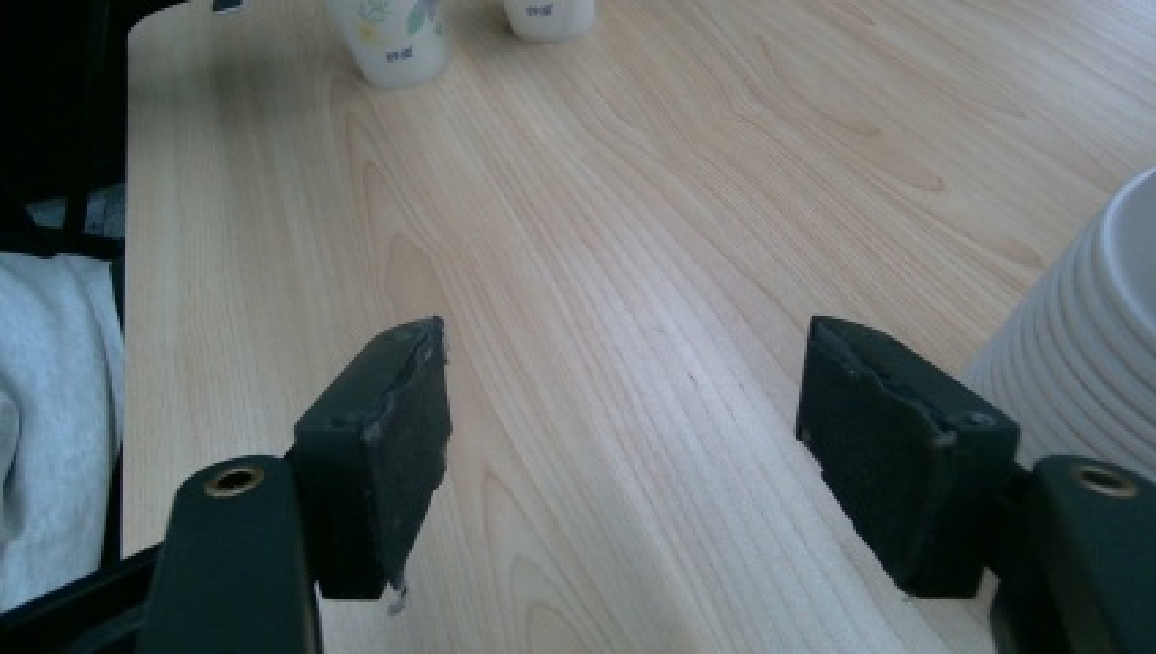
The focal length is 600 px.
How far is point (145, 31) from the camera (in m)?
0.418
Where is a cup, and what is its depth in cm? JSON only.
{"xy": [391, 31], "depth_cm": 31.6}
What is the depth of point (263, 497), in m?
0.064
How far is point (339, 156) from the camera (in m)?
0.313
